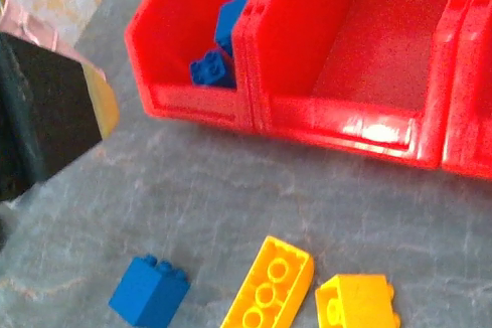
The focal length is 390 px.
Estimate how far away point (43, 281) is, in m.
0.362
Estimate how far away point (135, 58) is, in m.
0.308
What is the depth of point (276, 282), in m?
0.231
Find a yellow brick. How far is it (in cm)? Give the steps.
Location: (263, 310)
Edge pixels: (242, 285), (296, 313)
Apparent size = sqrt((296 - 242)^2 + (313 - 285)^2) = 61 px
Real size: about 3.6 cm
Depth = focal length * real size / apparent size = 390 * 3.6 / 61 = 23.0 cm
